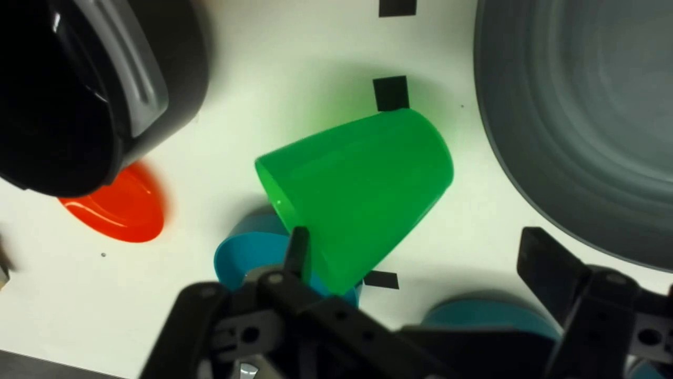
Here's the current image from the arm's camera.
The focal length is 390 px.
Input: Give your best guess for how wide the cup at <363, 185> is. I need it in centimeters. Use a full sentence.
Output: The real-world width of the cup at <363, 185> is close to 6.3 centimeters.
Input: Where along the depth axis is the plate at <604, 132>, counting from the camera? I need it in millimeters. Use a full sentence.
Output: Relative to the camera, the plate at <604, 132> sits at a depth of 193 millimeters.
